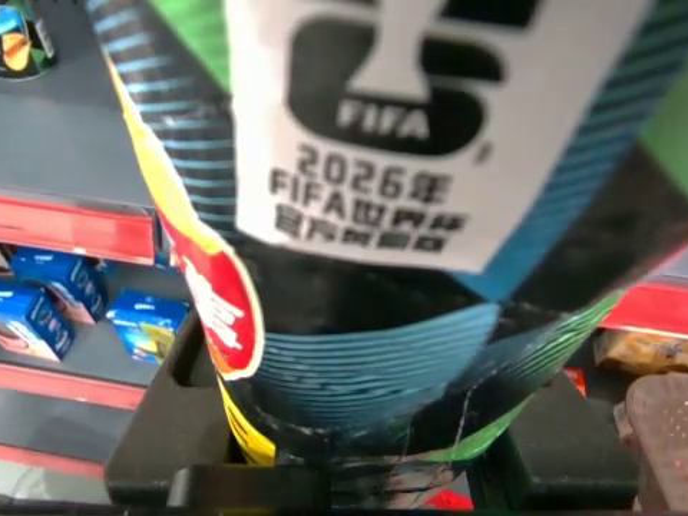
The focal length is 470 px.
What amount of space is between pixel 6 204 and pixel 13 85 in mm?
170

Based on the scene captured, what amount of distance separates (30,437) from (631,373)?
1145mm

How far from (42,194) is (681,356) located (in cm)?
78.8

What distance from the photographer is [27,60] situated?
46.1 centimetres

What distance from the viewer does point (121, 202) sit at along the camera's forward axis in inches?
15.09

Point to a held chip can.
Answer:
(432,215)

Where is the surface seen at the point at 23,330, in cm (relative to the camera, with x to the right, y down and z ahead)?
(-43.8, 9.9, 61.1)

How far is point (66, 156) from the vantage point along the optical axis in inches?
16.07

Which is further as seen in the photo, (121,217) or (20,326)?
(20,326)

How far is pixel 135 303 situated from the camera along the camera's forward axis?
0.64 metres

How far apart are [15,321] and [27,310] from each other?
0.03 meters

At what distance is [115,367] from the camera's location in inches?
26.52

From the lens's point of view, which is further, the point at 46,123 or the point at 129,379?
the point at 129,379

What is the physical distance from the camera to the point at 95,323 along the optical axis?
704 millimetres

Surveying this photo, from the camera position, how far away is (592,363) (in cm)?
72.6

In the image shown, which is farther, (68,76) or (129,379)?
(129,379)

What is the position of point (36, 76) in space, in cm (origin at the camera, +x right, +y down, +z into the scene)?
(-32.5, -19.2, 47.3)

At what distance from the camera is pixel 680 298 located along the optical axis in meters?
0.36
